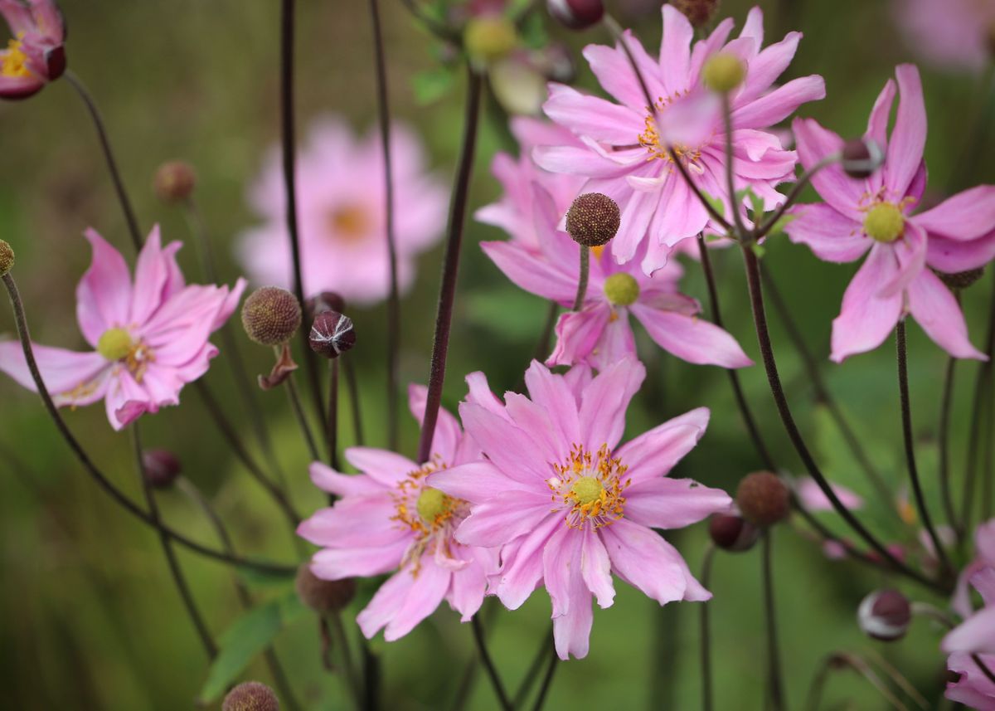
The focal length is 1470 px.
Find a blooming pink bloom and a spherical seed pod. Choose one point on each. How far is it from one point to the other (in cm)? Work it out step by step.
Blooming pink bloom: at (578, 493), depth ≈ 28.5 cm
Spherical seed pod: at (323, 591), depth ≈ 30.9 cm
Offset across the image ≈ 5.7 cm
Depth offset = 30.9 − 28.5 = 2.4 cm
Distance = √(offset across the image² + depth offset²) = √(5.7² + 2.4²) = 6.2 cm
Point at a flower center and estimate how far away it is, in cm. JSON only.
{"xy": [589, 488], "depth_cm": 28.5}
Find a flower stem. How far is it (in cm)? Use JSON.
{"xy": [451, 267], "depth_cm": 29.1}
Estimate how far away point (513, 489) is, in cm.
28.2
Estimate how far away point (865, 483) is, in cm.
35.9
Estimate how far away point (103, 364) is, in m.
0.33
